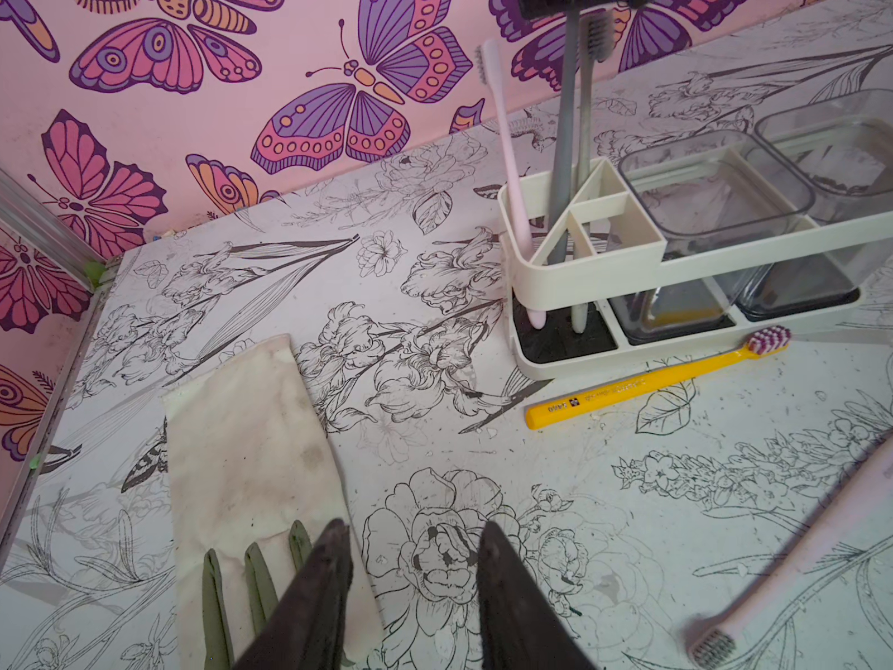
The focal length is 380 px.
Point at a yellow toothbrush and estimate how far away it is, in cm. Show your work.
Location: (651, 382)
Endpoints: (526, 422), (791, 334)
Span in pixels = sqrt((791 - 526)^2 + (422 - 334)^2) = 279 px
True span: about 18.0 cm
Depth = focal length * true span / span in pixels = 380 * 18.0 / 279 = 24.5 cm
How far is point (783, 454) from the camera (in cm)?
22.6
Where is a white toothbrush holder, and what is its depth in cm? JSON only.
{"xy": [707, 245], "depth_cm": 20.2}
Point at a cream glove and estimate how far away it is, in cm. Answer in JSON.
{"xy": [244, 453], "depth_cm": 29.5}
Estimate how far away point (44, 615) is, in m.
0.274
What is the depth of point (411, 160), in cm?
48.9
